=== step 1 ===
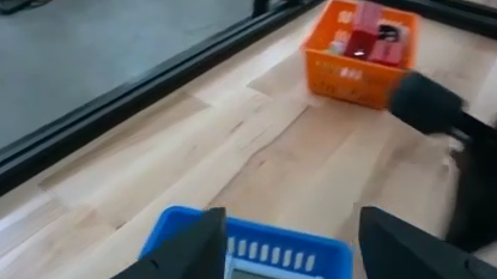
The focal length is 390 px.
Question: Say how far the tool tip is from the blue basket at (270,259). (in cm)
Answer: 13.5

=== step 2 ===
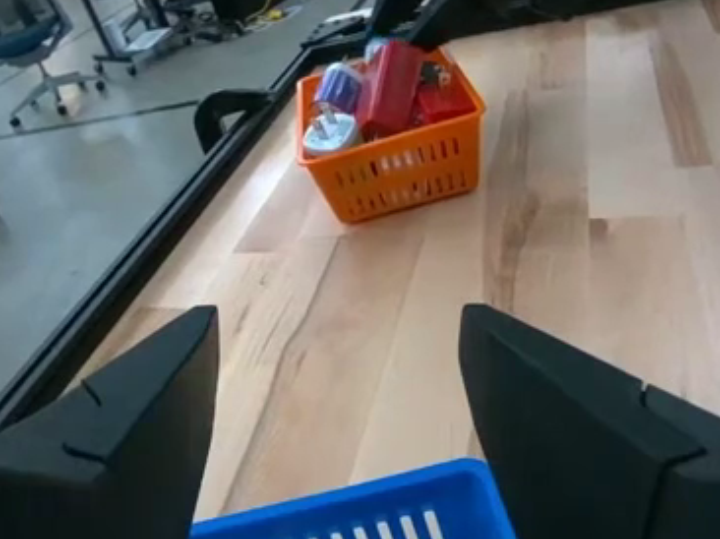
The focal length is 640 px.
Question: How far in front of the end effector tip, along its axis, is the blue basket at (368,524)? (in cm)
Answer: 4.8

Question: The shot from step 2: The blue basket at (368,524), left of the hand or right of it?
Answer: right

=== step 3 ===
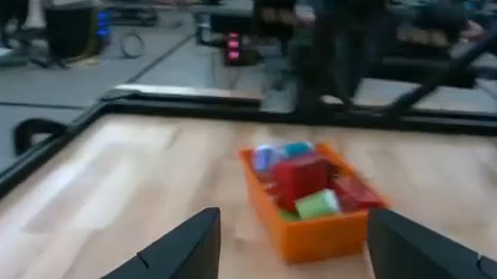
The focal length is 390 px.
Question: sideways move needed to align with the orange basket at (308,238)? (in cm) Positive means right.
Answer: 3.2

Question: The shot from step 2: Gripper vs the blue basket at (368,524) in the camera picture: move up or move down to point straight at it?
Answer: down

